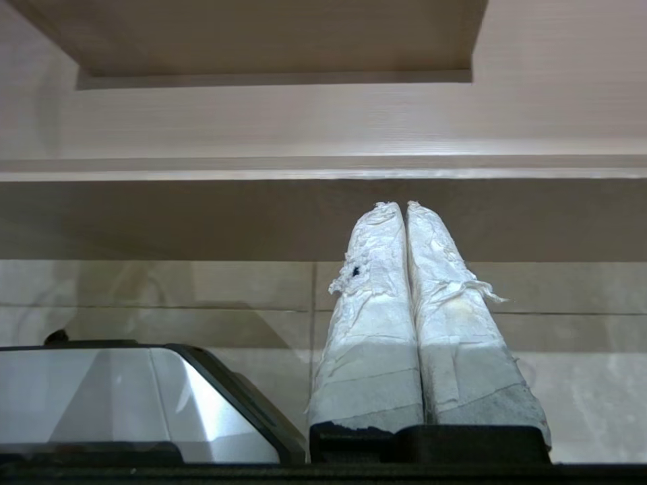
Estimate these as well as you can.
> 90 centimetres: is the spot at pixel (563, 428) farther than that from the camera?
no
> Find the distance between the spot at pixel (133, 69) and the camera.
about 48.1 centimetres
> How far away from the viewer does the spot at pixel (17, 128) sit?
about 50.2 centimetres
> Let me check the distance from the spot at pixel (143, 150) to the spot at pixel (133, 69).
about 8.7 centimetres
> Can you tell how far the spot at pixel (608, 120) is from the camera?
about 40.8 centimetres
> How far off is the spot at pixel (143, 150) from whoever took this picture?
about 47.5 centimetres
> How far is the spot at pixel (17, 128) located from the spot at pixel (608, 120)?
about 61.4 centimetres
